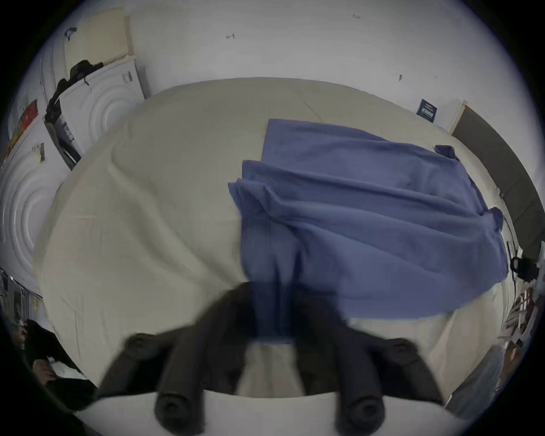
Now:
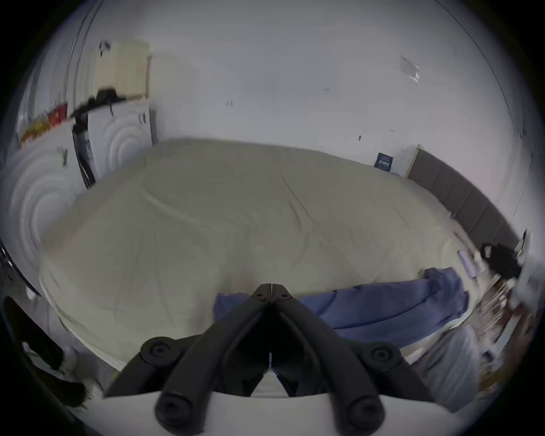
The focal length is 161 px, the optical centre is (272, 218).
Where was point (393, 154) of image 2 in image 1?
[437, 105]
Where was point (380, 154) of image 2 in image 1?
[423, 101]
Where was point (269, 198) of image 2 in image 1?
[286, 134]
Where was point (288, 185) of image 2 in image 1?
[317, 116]
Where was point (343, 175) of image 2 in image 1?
[388, 115]
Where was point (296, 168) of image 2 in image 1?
[326, 98]
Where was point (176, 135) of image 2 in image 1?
[173, 85]
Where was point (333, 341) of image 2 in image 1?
on the gripper
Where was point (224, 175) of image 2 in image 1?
[217, 109]
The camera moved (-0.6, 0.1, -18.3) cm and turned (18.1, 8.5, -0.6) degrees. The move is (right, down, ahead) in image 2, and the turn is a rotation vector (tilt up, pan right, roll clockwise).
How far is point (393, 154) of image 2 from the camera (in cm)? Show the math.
Same point in image 1: (437, 105)
Lens distortion: too large to triangulate
Estimated depth ~ 106.4 cm
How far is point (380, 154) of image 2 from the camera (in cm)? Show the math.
Same point in image 1: (423, 101)
Lens distortion: too large to triangulate
Estimated depth ~ 107.8 cm
